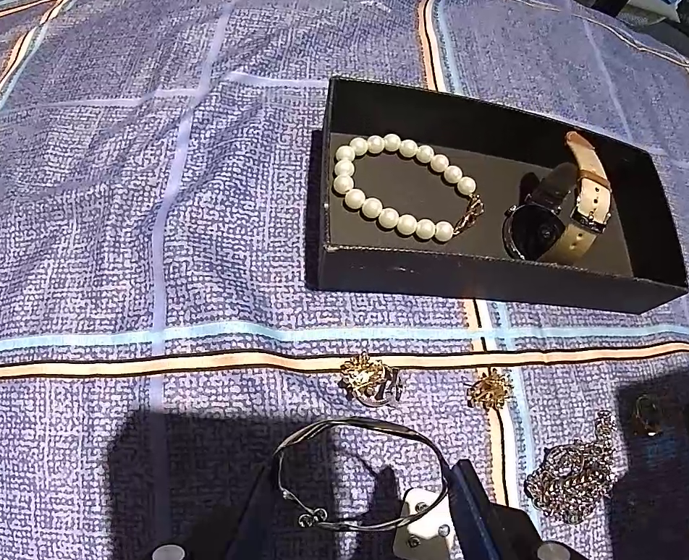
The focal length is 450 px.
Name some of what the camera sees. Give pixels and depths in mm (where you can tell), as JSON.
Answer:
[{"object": "thin silver bangle", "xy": [357, 424]}, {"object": "black box", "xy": [495, 285], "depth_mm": 198}, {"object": "white tag", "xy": [423, 524], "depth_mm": 161}, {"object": "tan-strapped watch", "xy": [531, 227], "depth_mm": 227}, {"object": "pearl bracelet", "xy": [343, 173]}]

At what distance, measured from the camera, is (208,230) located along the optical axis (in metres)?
0.20

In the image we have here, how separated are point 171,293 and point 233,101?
120mm

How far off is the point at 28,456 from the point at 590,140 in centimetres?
33.1

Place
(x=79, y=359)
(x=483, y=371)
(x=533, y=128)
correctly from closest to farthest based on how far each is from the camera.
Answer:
1. (x=79, y=359)
2. (x=483, y=371)
3. (x=533, y=128)

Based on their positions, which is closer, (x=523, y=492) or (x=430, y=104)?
(x=523, y=492)

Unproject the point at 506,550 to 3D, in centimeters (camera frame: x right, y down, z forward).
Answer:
(3.0, 4.9, 6.7)

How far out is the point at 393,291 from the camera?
20.4 centimetres

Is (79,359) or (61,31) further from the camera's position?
(61,31)

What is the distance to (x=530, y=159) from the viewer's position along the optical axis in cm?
25.1

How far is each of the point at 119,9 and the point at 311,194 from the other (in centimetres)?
23.4

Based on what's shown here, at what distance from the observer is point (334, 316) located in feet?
0.65

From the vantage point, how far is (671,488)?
179mm

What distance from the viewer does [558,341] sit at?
8.32 inches

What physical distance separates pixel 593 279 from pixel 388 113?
13.2cm

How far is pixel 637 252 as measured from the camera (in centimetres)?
23.5

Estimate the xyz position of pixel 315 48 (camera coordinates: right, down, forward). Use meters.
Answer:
(-0.019, -0.150, 0.259)

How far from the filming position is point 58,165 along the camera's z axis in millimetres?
207
